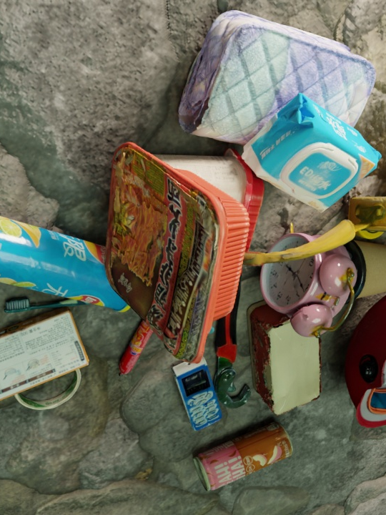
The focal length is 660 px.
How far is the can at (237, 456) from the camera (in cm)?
101.2
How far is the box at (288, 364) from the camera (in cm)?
92.9
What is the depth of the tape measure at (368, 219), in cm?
88.4
